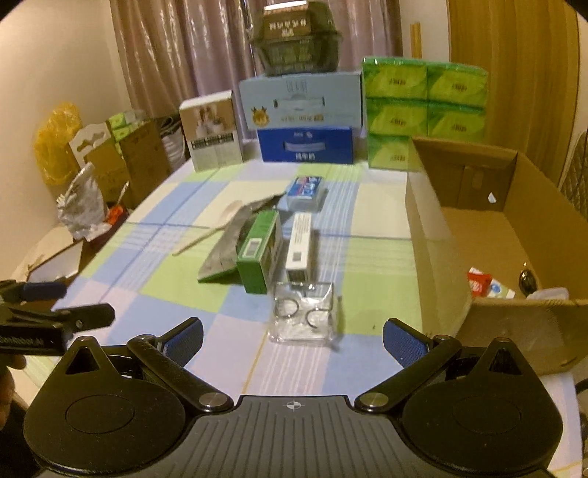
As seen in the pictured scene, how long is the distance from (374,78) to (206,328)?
0.52 m

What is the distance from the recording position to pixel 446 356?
72 millimetres

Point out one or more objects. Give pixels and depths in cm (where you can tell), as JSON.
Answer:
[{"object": "cardboard box", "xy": [433, 234], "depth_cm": 24.8}, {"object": "clear plastic holder", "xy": [304, 312]}]

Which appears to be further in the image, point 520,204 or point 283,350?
point 520,204

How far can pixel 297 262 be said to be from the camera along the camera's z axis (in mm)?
330

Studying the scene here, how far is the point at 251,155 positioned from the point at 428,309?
61.2cm

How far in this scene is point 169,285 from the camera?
0.38m

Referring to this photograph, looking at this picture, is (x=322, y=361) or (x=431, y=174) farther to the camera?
(x=431, y=174)

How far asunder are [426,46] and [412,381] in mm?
1062

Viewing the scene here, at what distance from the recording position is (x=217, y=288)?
363 mm

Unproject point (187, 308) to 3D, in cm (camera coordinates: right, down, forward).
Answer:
(-14.0, 7.1, 34.1)

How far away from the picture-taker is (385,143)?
0.53 metres

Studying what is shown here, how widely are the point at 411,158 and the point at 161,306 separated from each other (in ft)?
1.38

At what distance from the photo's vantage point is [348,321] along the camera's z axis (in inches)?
11.82

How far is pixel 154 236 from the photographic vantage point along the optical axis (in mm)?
481

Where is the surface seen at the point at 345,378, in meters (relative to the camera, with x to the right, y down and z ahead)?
(0.051, 0.121, 0.249)

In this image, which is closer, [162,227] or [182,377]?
[182,377]

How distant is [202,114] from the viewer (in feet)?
1.87
